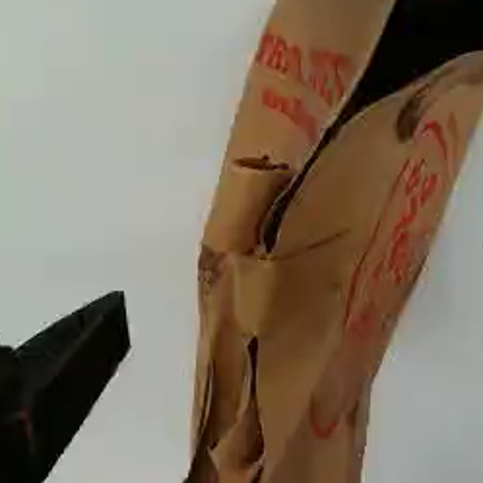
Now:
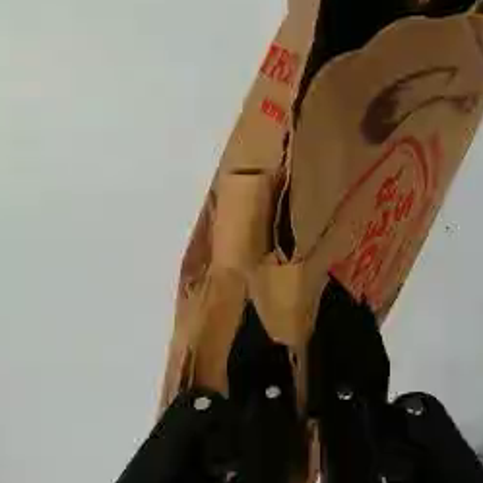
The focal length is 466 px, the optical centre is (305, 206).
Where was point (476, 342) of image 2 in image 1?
out of view
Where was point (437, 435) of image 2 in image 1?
on the gripper
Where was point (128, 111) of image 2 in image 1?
out of view
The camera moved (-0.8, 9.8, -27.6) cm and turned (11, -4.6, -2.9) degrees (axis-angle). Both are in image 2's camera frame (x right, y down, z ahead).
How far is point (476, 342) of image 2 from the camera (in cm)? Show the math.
In image 1: out of view, so can't triangulate
Depth by eye ≈ 70.5 cm
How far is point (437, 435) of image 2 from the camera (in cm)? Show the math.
In image 1: it moves with the camera, so can't triangulate
Depth by eye ≈ 11.6 cm
